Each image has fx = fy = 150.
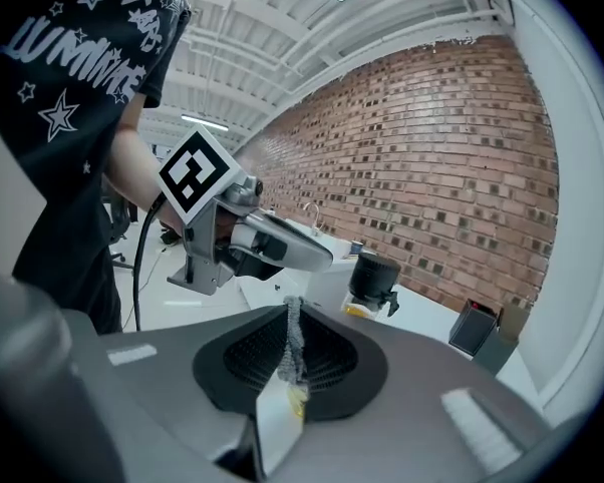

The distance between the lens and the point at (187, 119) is 2534 millimeters.
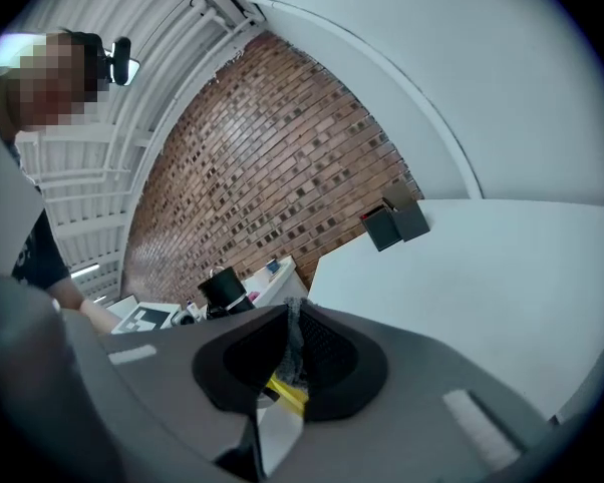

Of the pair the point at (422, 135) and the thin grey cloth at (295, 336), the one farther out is the point at (422, 135).
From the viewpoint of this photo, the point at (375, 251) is 474 millimeters away.
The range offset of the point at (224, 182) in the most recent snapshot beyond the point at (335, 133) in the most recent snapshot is 249 millimeters.
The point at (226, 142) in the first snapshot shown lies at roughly 4045 millimeters from the camera.
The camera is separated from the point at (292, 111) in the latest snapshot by 699 millimeters.
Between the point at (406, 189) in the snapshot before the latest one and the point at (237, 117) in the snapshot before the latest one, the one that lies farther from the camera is the point at (237, 117) in the snapshot before the latest one.
